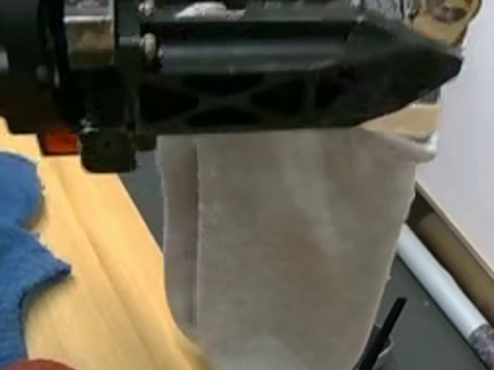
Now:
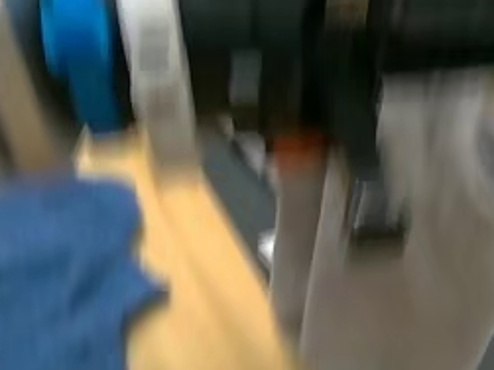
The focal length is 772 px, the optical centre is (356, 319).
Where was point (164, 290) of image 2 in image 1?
[66, 270]
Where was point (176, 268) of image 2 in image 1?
[78, 248]
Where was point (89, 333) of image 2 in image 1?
out of view
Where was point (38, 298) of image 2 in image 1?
out of view
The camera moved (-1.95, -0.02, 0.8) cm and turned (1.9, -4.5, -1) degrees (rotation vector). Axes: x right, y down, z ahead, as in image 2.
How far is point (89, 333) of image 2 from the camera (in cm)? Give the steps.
Match in image 1: out of view, so can't triangulate
Depth by eye ≈ 37.7 cm
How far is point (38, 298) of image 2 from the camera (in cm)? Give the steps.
Match in image 1: out of view, so can't triangulate
Depth by eye ≈ 38.6 cm
